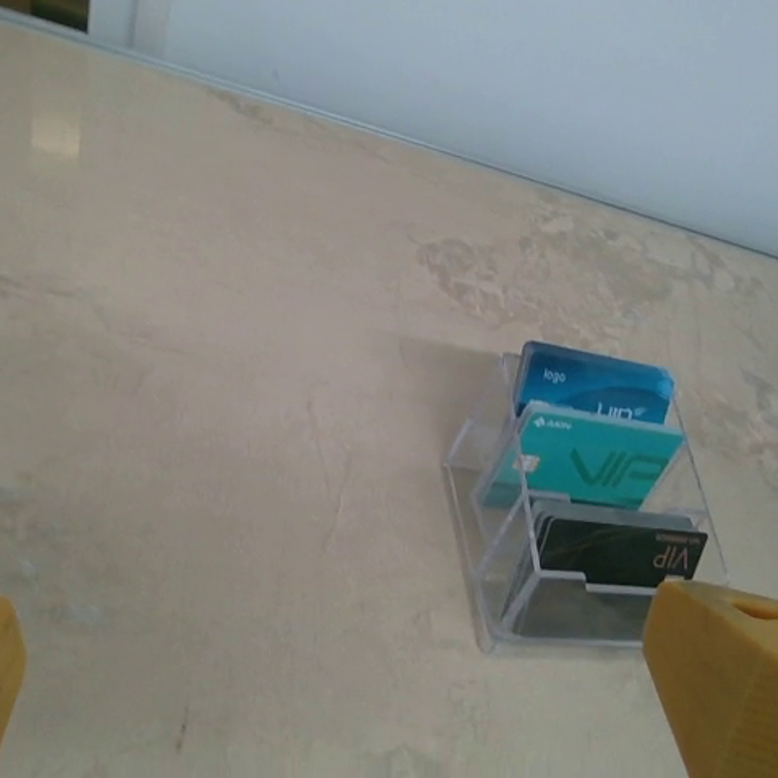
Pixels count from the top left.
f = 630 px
Query: If the gripper moved a little to the left in this view, would it get closer to the teal card near (x=592, y=457)?
Result: no
Query: Would the NumPy slice img[:, :img.shape[1] // 2] include the teal card near (x=592, y=457)?
Result: no
